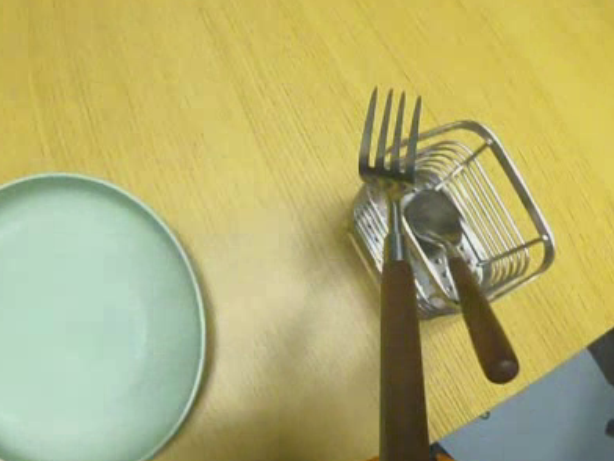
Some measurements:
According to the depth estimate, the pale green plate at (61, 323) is 30 cm from the camera.
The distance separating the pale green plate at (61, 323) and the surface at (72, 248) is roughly 6 cm.
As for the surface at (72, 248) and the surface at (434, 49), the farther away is the surface at (434, 49).
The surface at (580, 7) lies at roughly 47 cm from the camera.
